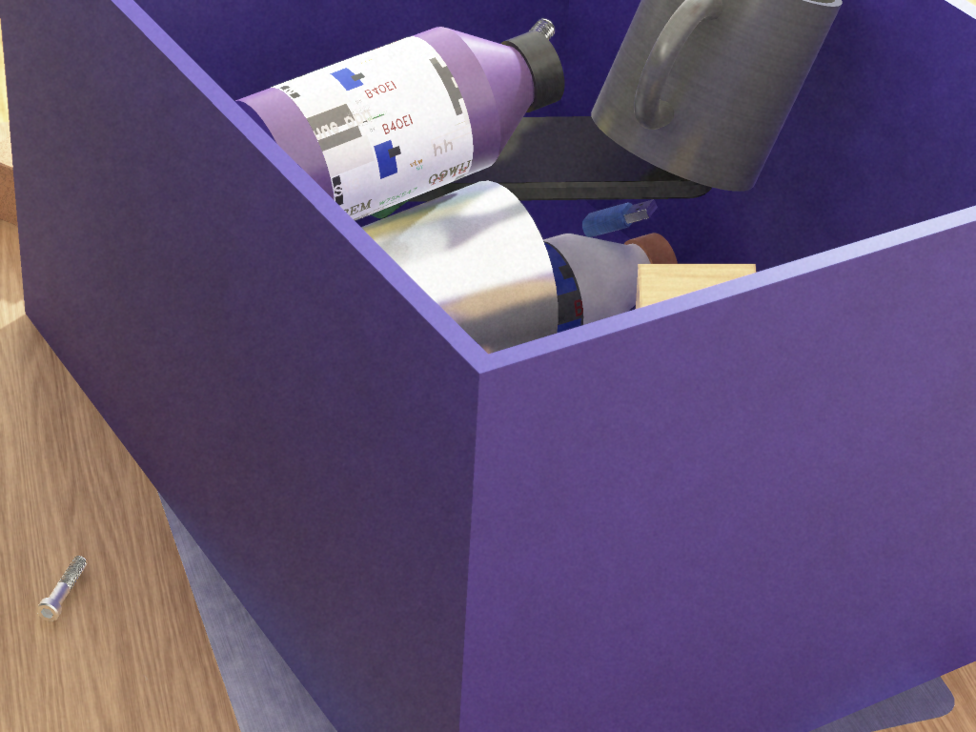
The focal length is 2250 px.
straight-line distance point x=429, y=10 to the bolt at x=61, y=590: 35.3cm
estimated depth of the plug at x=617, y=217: 103.6cm
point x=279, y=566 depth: 85.6cm
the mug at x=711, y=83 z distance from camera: 88.4cm
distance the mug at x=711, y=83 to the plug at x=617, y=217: 16.1cm
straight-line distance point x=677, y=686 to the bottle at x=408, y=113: 23.5cm
